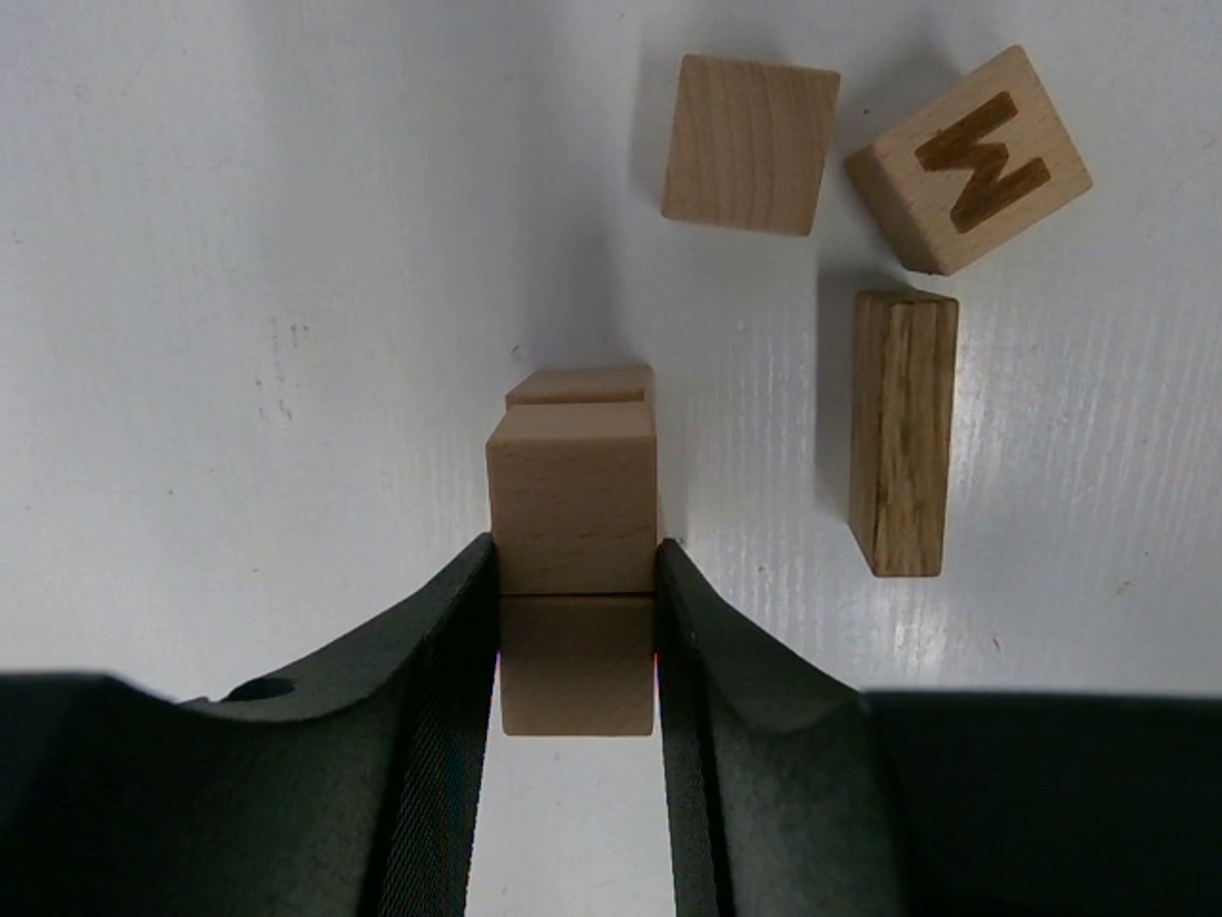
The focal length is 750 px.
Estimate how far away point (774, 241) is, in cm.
17.3
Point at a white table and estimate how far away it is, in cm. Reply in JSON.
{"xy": [247, 289], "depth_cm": 19.1}
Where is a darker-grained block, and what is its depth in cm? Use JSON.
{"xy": [902, 432], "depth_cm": 15.3}
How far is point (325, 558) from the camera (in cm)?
21.2
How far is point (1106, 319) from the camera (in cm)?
16.9
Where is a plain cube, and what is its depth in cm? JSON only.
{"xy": [751, 144], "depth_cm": 14.1}
